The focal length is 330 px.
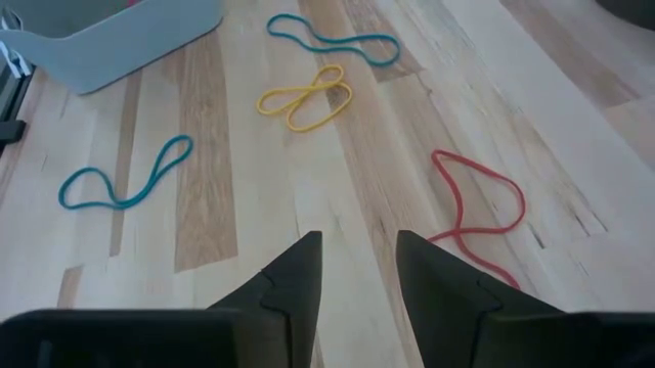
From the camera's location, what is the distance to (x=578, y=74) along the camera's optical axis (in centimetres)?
24.3

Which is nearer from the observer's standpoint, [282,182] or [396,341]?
[396,341]

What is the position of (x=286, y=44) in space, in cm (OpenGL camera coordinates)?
(-4.2, 13.8, -32.3)

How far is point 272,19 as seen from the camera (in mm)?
347

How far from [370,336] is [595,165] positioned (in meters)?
0.175

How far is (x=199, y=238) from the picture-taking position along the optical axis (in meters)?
0.233

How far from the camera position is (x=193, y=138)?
0.928 feet

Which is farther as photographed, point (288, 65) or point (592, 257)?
point (288, 65)

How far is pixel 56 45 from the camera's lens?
0.293 meters

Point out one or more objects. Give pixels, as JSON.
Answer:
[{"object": "red band", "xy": [481, 209]}]

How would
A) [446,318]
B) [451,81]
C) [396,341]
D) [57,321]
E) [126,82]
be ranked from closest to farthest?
[57,321] < [446,318] < [396,341] < [451,81] < [126,82]

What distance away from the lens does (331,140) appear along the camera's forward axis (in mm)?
255

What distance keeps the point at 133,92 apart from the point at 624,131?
41.1 centimetres

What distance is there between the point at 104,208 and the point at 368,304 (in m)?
0.221

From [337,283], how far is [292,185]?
7.9 cm

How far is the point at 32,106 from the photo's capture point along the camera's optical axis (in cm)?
35.1

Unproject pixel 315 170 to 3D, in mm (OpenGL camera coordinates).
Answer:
(-10, 12, -244)

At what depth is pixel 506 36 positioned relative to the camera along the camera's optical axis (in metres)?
0.275
